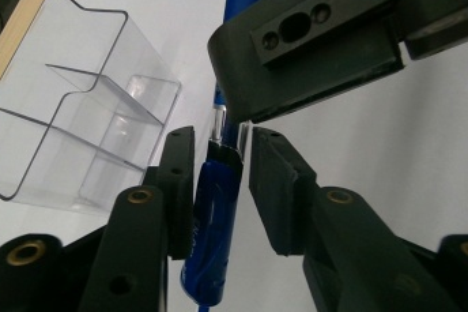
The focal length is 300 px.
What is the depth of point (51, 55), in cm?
20.4
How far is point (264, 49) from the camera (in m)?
0.062
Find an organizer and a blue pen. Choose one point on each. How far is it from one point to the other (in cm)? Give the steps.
Organizer: pixel (63, 139), depth ≈ 16.3 cm
Blue pen: pixel (203, 274), depth ≈ 9.1 cm
Gap across the image ≈ 8.9 cm
Depth gap = 16.3 - 9.1 = 7.2 cm
Distance = √(gap across the image² + depth gap²) = √(8.9² + 7.2²) = 11.4 cm
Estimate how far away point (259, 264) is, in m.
0.192
